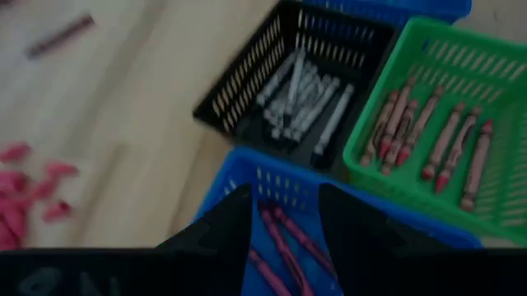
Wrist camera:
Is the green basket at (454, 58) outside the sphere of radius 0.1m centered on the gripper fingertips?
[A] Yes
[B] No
A

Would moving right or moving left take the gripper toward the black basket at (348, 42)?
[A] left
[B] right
B

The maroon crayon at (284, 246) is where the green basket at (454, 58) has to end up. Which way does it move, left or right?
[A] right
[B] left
B

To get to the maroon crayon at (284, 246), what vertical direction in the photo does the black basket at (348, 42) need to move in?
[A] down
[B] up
A

